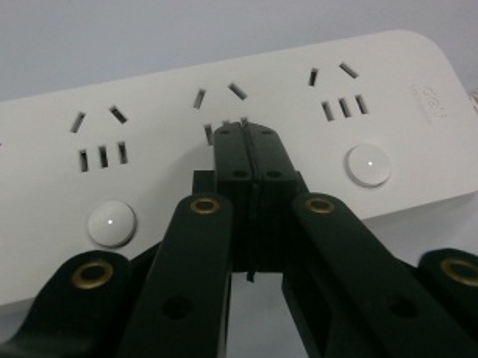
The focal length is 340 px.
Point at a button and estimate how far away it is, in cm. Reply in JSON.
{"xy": [367, 163], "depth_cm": 11.2}
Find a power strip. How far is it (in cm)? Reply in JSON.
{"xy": [39, 179], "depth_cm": 10.9}
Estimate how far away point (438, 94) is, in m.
0.122
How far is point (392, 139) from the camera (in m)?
0.116
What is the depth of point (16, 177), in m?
0.109
